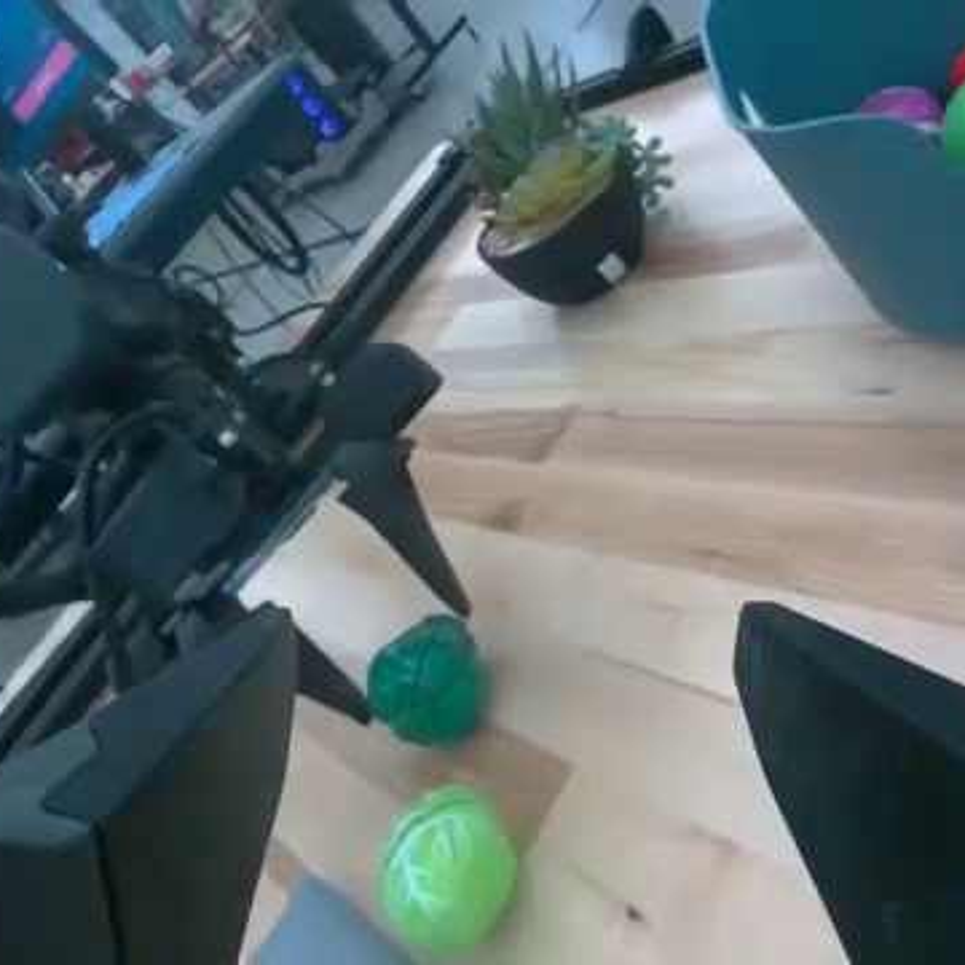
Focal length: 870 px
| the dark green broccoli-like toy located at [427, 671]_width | 4.8 cm |
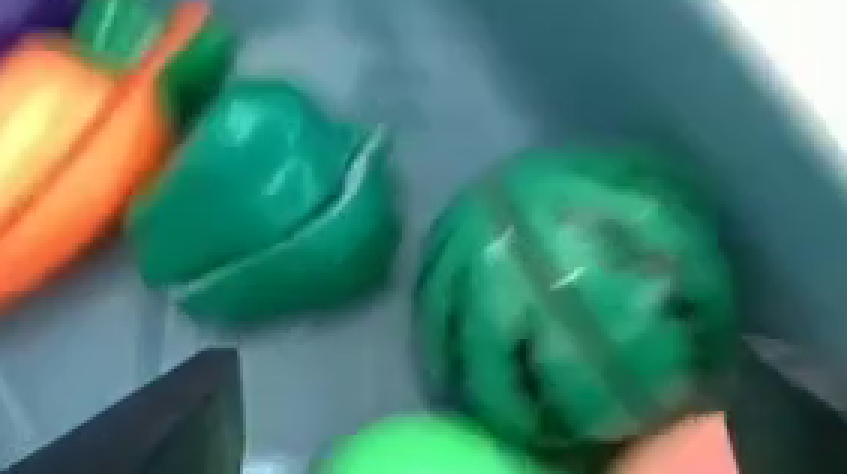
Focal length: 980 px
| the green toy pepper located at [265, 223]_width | 5.2 cm |
